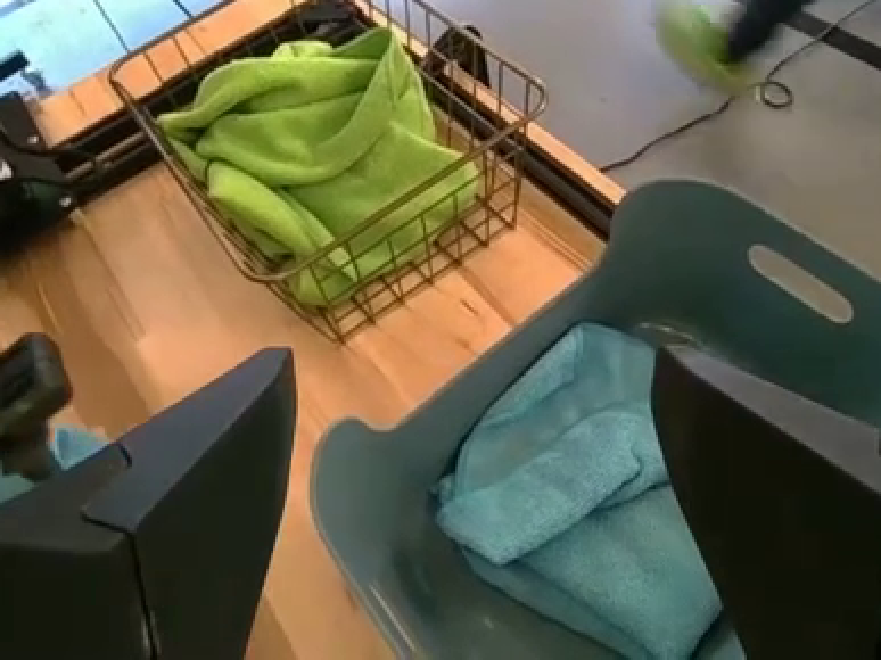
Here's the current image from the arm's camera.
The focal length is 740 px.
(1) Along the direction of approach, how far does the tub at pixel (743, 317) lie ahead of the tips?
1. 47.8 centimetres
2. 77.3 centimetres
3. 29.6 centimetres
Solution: 3. 29.6 centimetres
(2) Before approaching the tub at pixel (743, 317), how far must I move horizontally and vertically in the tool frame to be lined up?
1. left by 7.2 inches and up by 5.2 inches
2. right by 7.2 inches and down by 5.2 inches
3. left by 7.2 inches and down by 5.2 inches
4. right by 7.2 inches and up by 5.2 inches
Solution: 2. right by 7.2 inches and down by 5.2 inches
